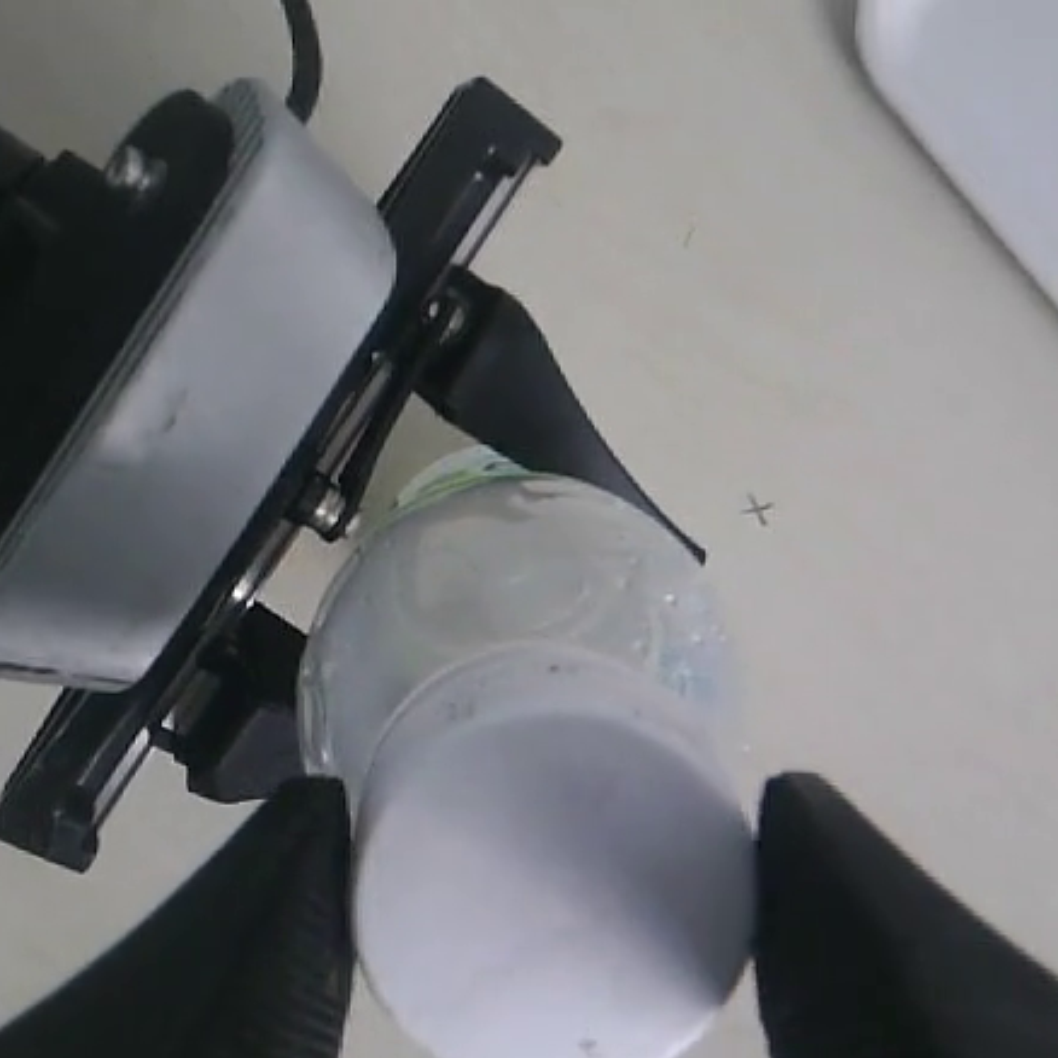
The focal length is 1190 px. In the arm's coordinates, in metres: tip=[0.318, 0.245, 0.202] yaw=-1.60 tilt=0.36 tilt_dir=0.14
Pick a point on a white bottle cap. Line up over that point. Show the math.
White bottle cap: pixel (556, 834)
Where the gripper would land: (561, 867)
Offset right in the picture ≈ 0.000 m
Offset up in the picture ≈ 0.004 m
Picture right, in the arm's axes = (cos(yaw), sin(yaw)) = (cos(-1.60), sin(-1.60)) = (-0.029, -1.000)
Picture up, in the arm's axes = (-sin(yaw), cos(yaw)) = (1.000, -0.029)
Move = offset right · picture right + offset up · picture up = 0.000 · (-0.029, -1.000) + 0.004 · (1.000, -0.029) = (0.004, 0.000) m
Goal = tip + move = (0.318, 0.245) + (0.004, 0.000) = (0.322, 0.245) m
Distance to move = √(0.004² + 0.000²) = 0.004 m
Lined up before the move (within 0.02 m)? 0.004 < 0.02, so yes
